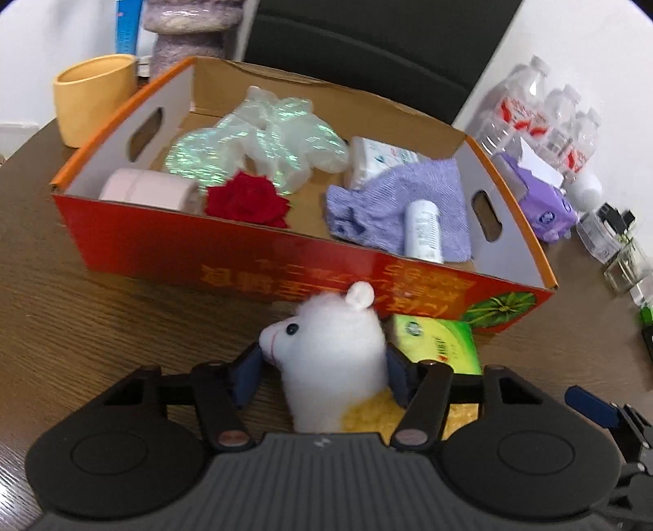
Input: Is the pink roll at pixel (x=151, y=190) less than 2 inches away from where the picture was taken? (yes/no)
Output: No
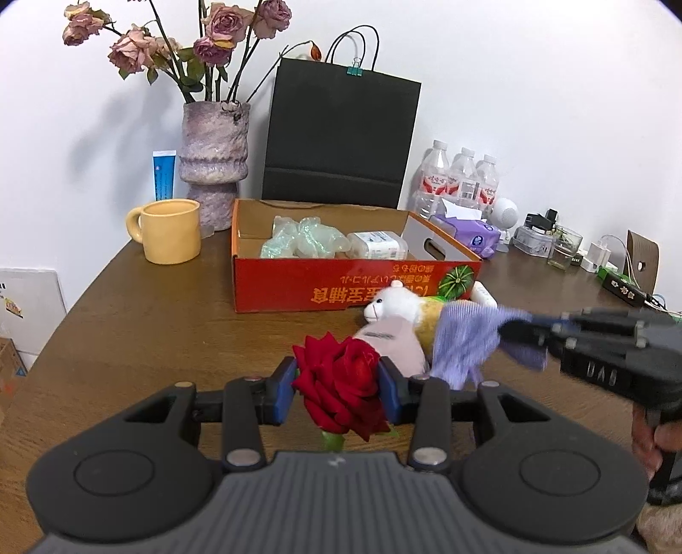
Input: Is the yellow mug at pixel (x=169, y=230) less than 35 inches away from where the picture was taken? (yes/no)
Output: Yes
